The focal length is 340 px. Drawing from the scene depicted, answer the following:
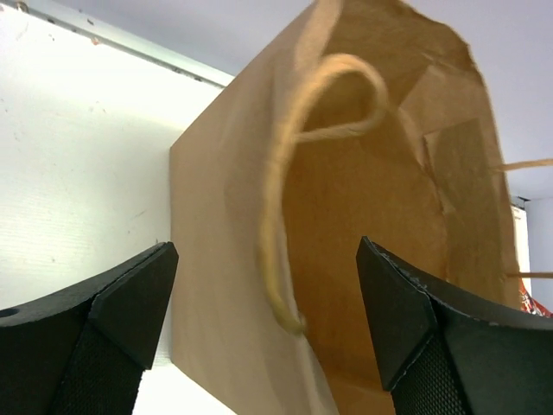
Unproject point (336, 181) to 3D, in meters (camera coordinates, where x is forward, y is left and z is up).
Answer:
(0.353, -0.057, 0.030)

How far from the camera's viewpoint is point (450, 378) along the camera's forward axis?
75 mm

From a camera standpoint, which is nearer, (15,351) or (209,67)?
(15,351)

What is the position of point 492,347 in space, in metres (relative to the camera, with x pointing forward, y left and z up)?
(0.061, -0.038, -0.025)

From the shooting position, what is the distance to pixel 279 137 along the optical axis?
0.490 feet

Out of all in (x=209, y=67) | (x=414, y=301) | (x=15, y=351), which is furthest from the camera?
(x=209, y=67)

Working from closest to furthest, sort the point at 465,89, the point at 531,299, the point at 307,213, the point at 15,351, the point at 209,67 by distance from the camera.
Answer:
the point at 15,351
the point at 465,89
the point at 307,213
the point at 209,67
the point at 531,299

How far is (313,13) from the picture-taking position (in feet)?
0.54

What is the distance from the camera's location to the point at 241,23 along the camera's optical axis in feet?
1.32

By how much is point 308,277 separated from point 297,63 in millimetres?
270

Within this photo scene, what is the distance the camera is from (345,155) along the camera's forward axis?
33.9 centimetres

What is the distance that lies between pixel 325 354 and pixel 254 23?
38.2 centimetres

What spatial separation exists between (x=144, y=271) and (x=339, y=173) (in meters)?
0.26

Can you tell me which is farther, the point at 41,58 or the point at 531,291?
the point at 531,291

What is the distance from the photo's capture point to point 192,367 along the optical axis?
0.33 metres

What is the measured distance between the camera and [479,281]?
23.6cm

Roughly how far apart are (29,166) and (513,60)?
57.4 cm

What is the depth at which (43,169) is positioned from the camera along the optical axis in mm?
351

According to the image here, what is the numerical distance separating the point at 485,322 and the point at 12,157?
1.392 ft

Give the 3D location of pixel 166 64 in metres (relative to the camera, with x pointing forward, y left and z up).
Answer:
(0.439, 0.152, 0.191)

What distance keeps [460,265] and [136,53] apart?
435mm

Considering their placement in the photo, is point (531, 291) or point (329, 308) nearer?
point (329, 308)

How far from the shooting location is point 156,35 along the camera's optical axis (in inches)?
17.00
